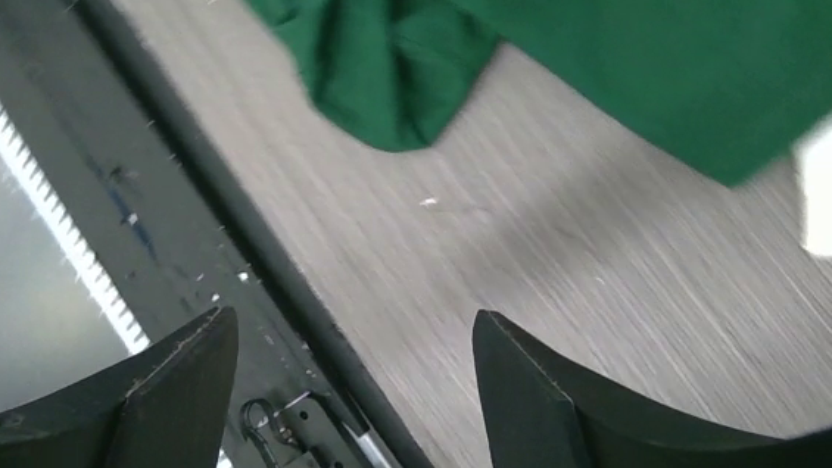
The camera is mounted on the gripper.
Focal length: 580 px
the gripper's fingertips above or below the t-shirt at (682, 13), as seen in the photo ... below
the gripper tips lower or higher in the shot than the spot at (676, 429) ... higher
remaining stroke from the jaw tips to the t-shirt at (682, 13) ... 17.8 centimetres
